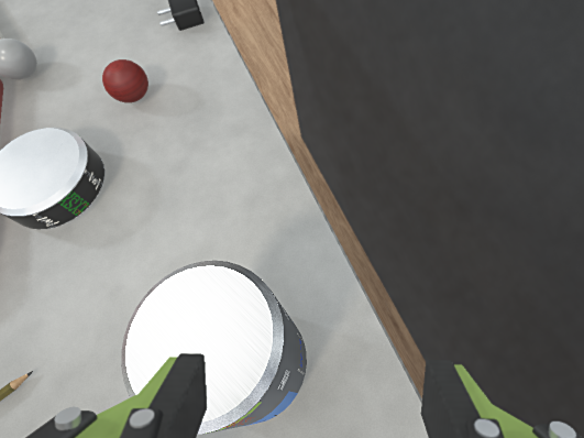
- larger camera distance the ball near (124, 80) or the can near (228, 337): The ball
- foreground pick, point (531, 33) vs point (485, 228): Point (531, 33)
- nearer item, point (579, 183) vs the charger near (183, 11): Point (579, 183)
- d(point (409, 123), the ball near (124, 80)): 31.4 cm
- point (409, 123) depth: 46.9 cm
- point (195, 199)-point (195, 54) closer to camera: Point (195, 199)
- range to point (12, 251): 34.3 cm
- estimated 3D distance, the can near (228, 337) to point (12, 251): 26.2 cm
